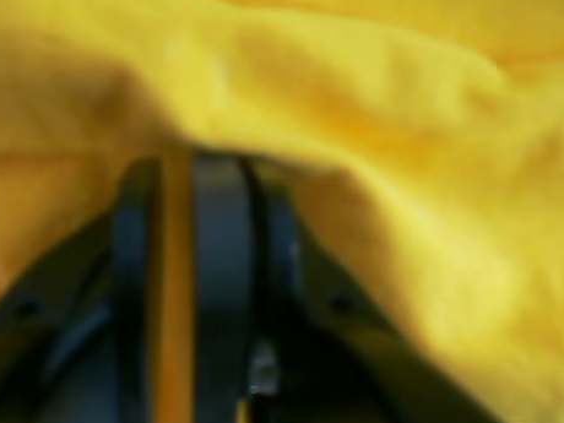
> Can you tell if the spot at (237, 4) is more than 20 cm away from the camera? Answer yes or no.
no
> Can you tell if the spot at (179, 129) is more than 6 cm away from the camera? Answer yes or no.
yes
> Can you tell if the spot at (437, 161) is more than 30 cm away from the camera? Answer yes or no.
no
> Can you tell if the spot at (411, 408) is more than 11 cm away from the camera? Answer yes or no.
no
